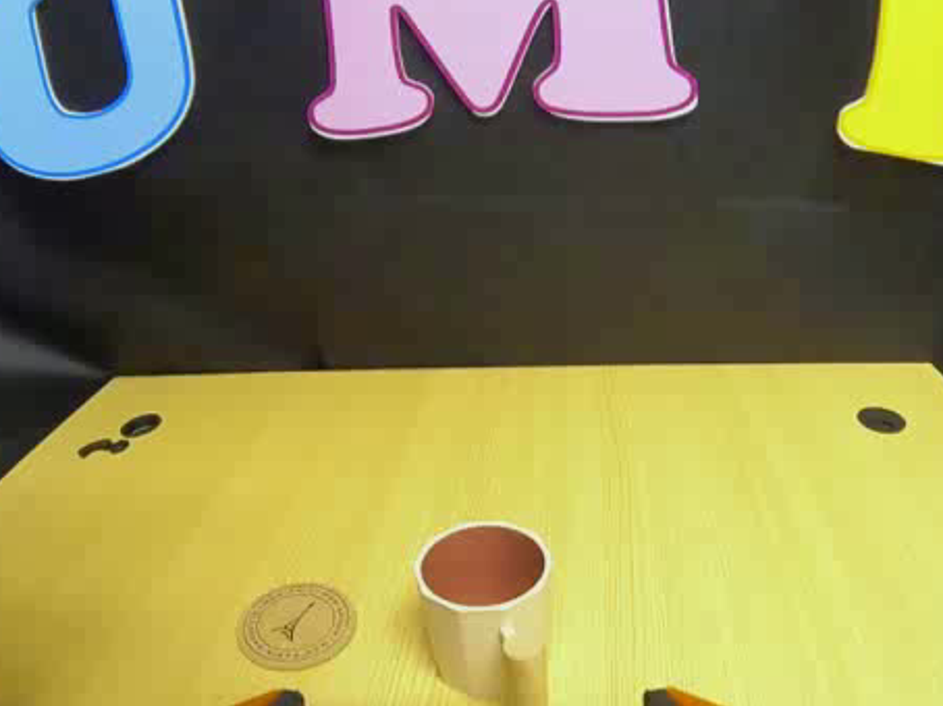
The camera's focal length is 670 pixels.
To get to the round coaster at (295, 630) in this view, which way must the beige cup slide, left or right?
1: left
2: right
Answer:
1: left
Is the beige cup less than 100 millimeters wide from edge to edge?
1: Yes
2: No
Answer:
1: Yes
